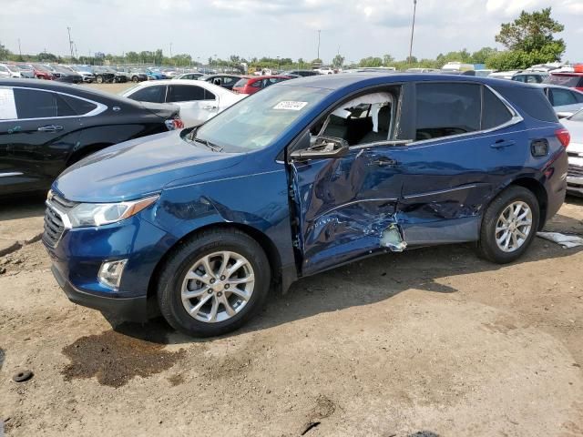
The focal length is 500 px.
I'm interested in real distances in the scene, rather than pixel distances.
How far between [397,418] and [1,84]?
5.76m

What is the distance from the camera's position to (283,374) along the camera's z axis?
3.05 meters

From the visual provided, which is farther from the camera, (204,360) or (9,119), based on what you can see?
(9,119)

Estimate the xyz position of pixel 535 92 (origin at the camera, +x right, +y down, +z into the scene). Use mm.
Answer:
(2375, -1230, 4871)

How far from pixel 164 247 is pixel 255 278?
678 mm

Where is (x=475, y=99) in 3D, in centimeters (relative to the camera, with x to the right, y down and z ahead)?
(166, -108, 452)

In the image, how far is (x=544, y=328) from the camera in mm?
3686

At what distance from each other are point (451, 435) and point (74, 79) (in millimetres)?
41875

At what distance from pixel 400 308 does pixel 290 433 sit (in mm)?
1631

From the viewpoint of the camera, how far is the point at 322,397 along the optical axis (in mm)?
2842

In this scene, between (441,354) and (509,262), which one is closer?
(441,354)

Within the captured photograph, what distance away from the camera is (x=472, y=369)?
313cm

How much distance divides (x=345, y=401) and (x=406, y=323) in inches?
41.0

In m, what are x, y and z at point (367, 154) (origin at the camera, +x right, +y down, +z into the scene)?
(0.59, -0.49, 3.85)

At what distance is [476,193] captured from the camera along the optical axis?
4410 millimetres

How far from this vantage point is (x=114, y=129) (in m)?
6.30

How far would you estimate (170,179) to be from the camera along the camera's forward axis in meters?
3.19

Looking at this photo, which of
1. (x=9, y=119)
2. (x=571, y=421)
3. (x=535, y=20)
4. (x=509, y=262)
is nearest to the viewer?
(x=571, y=421)

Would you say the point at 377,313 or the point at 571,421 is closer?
the point at 571,421

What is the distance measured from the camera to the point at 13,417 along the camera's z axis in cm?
264

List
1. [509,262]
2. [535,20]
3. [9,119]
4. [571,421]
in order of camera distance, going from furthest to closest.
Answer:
[535,20] > [9,119] > [509,262] > [571,421]

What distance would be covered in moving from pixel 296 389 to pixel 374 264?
6.69 feet

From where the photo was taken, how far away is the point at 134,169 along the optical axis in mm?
3404
